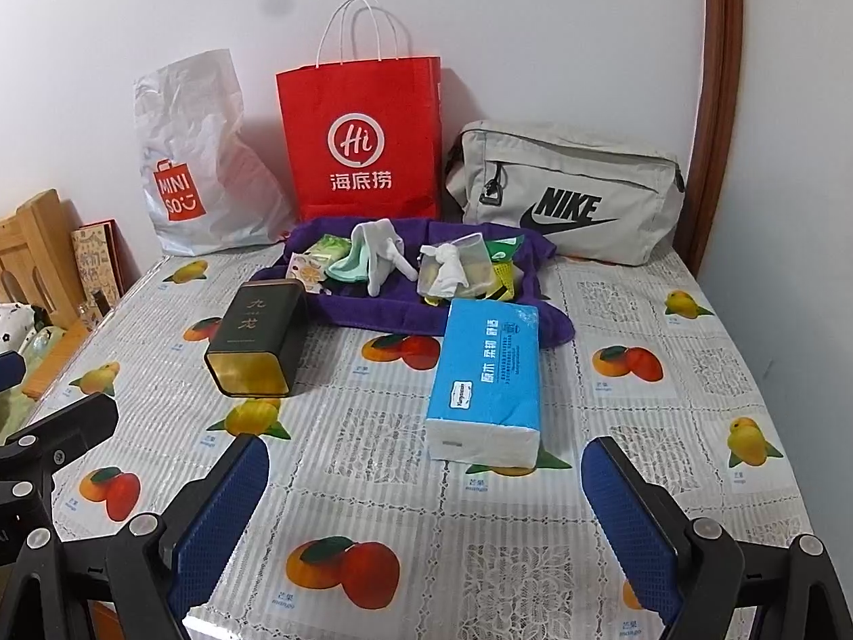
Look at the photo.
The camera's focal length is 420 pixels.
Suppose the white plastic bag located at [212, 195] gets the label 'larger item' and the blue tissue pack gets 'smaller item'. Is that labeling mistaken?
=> No
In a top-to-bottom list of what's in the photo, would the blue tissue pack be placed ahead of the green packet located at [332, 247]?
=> No
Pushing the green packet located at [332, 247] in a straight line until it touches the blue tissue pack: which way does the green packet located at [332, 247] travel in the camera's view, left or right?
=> Right
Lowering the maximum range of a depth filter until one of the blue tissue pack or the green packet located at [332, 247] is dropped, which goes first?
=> The green packet
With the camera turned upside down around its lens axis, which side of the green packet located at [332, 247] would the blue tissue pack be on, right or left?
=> Left
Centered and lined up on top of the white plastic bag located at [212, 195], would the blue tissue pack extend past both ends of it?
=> No
